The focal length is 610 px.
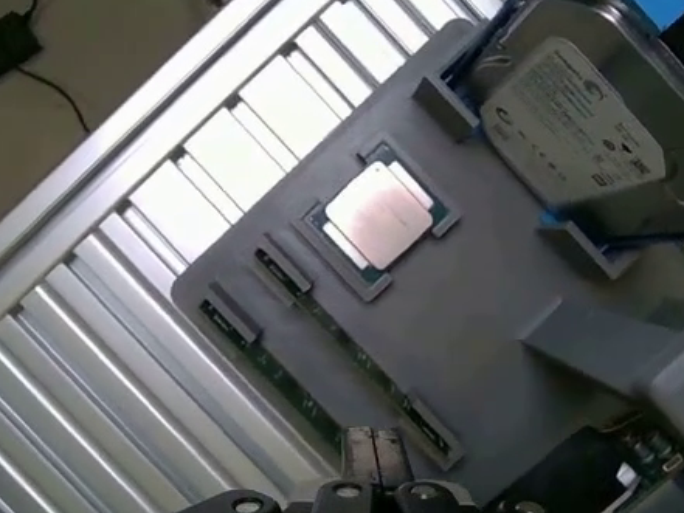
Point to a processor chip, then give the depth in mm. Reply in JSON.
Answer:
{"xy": [377, 216], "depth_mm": 298}

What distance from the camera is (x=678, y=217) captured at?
0.218m

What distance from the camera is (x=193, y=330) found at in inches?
12.51

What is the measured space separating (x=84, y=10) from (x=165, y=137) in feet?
3.261

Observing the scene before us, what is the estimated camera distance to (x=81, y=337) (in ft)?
1.040

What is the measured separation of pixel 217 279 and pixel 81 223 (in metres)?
0.079

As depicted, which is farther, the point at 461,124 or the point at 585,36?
the point at 461,124

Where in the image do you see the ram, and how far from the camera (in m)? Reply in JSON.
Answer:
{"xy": [293, 389], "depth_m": 0.311}

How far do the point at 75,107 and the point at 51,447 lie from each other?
96.9 cm

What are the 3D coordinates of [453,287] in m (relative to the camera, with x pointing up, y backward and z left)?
(-0.016, -0.314, -0.057)

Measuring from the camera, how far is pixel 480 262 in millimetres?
314

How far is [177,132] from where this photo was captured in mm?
316

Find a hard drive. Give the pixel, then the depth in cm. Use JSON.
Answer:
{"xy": [577, 127], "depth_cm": 22.6}

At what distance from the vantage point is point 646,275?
12.50 inches

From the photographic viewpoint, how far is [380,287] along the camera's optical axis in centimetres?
30.2

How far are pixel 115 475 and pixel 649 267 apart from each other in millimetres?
300

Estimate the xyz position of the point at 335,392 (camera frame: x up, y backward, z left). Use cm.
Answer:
(-7.1, -31.4, 0.3)

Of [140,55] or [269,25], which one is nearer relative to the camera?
[269,25]

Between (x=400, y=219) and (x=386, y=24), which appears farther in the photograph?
(x=386, y=24)

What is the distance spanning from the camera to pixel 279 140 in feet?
1.044
